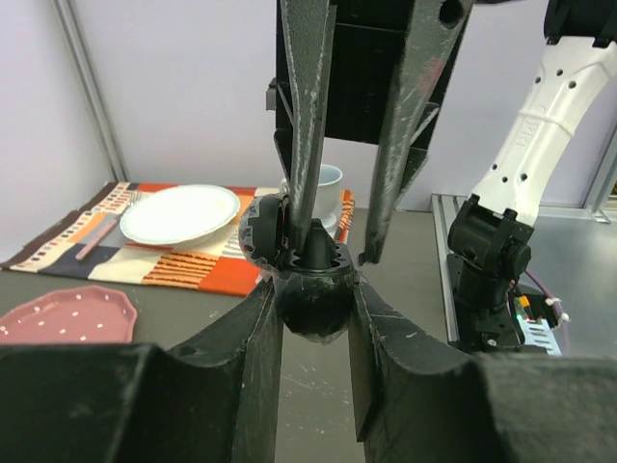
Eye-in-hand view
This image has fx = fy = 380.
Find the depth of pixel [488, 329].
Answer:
~46 cm
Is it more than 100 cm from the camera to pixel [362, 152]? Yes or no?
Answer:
no
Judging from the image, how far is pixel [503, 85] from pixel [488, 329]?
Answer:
~44 cm
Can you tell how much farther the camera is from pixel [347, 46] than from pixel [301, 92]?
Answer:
~3 cm
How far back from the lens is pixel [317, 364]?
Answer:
~45 cm
